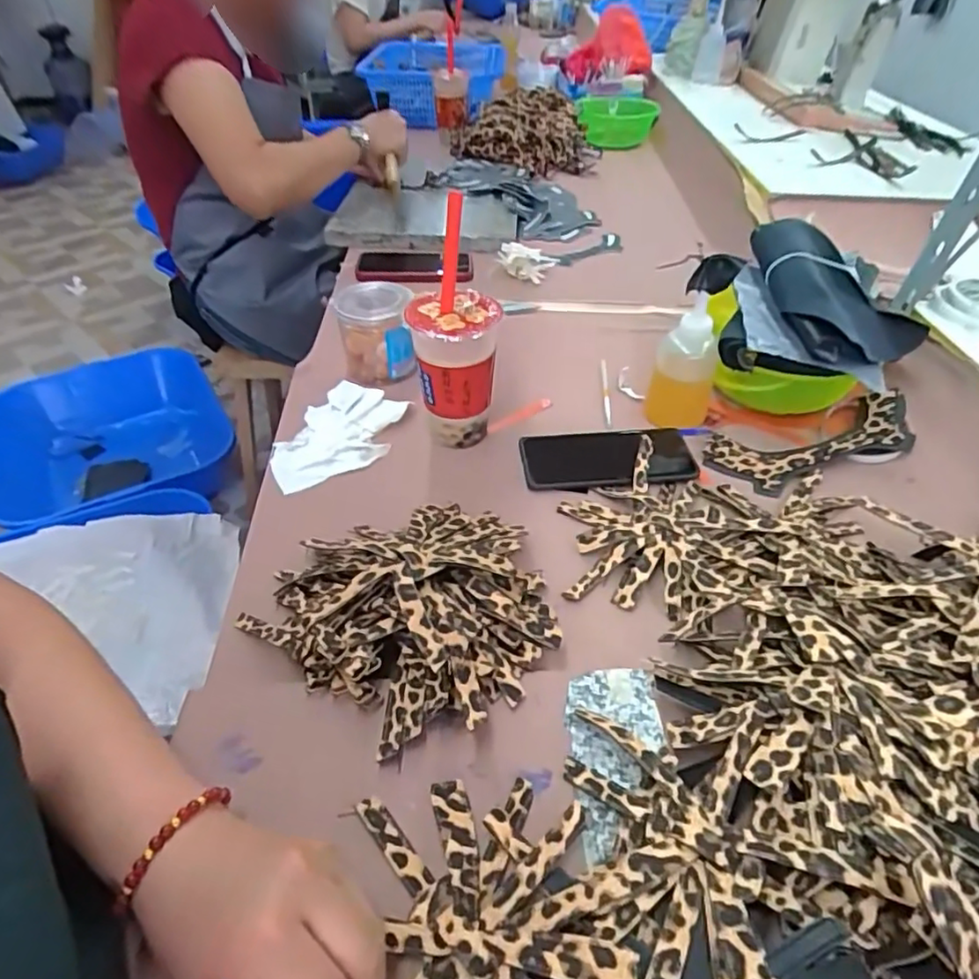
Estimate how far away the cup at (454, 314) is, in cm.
56.7
